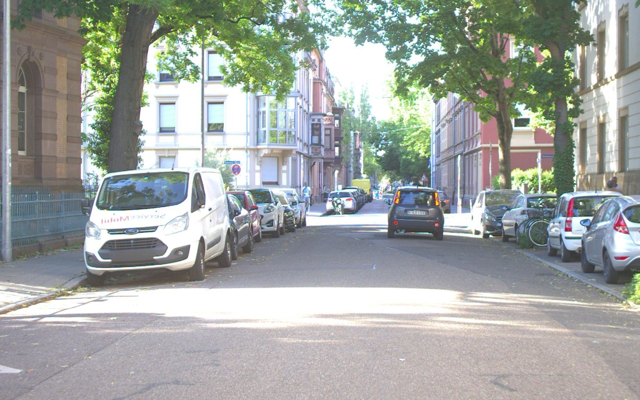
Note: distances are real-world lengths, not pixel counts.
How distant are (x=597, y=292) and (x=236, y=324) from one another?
729 centimetres

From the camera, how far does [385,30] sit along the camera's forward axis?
4561cm

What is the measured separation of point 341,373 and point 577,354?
104 inches

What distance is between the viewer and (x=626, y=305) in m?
16.4

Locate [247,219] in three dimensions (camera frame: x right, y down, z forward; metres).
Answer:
(-1.61, 0.43, 26.73)

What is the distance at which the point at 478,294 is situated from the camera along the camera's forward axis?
667 inches

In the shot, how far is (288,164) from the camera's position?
7646 cm

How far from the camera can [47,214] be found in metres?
26.0

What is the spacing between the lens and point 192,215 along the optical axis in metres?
19.8

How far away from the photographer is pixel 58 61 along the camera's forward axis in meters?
40.0

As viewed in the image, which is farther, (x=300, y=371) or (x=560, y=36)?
(x=560, y=36)

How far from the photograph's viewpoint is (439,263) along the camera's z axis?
23.3m

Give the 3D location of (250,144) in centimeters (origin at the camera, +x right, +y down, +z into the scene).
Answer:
(-437, -345, 7511)

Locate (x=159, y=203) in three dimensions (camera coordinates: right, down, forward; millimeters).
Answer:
(-2686, 61, 19982)

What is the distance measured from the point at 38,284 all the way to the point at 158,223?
2.14m

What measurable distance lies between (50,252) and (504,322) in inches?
557

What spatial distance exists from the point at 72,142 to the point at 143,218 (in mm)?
22988

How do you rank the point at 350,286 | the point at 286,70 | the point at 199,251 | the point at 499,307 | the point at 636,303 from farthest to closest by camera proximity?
the point at 286,70 → the point at 199,251 → the point at 350,286 → the point at 636,303 → the point at 499,307

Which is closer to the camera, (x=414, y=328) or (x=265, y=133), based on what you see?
(x=414, y=328)

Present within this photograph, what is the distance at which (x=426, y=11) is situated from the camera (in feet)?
143

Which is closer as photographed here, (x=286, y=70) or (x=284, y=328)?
(x=284, y=328)

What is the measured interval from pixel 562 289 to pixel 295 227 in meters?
20.9

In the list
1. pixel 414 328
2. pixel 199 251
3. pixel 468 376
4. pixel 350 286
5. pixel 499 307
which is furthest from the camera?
pixel 199 251
